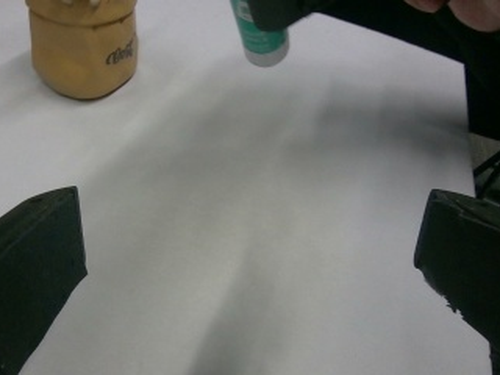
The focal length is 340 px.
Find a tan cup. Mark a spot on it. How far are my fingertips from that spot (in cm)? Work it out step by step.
Where the fingertips would meet: at (247, 207), depth ≈ 11.2 cm
Tan cup: at (85, 46), depth ≈ 23.4 cm
Ahead = object depth - fingertip depth = 23.4 - 11.2 = 12.2 cm
Right of the fingertips ≈ -10.1 cm
Down from the fingertips ≈ -10.5 cm
Distance = √(ahead² + right² + down²) = √(12.2² + (-10.1)² + (-10.5)²) = 19.0 cm
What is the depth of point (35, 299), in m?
0.067
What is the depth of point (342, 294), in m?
0.193
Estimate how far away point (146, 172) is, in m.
0.230
